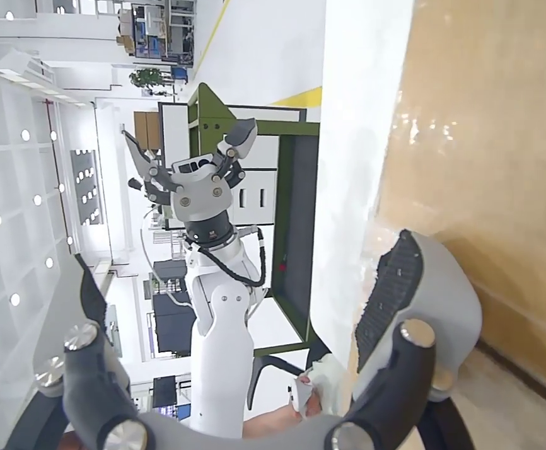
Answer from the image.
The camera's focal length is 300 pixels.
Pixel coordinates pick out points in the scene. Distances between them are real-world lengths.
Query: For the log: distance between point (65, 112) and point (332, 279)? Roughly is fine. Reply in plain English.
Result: The estimated distance from point (332, 279) to point (65, 112) is 695 centimetres.
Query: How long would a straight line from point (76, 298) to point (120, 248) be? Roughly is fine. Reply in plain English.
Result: A string stretched from point (76, 298) to point (120, 248) would measure 671 centimetres.
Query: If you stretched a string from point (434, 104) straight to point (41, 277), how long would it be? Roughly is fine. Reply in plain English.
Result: Measured in 3D, the distance from point (434, 104) to point (41, 277) is 688 centimetres.
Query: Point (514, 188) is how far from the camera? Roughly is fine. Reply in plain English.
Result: The camera sees point (514, 188) at a depth of 8 centimetres.
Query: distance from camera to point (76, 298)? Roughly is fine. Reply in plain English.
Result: The estimated depth of point (76, 298) from the camera is 9 centimetres.
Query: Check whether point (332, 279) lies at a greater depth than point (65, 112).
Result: no
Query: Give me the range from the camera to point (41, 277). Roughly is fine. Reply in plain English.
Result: Looking through the camera, point (41, 277) is about 525 centimetres away.
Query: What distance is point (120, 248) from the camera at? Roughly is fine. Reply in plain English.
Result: The camera sees point (120, 248) at a depth of 601 centimetres.
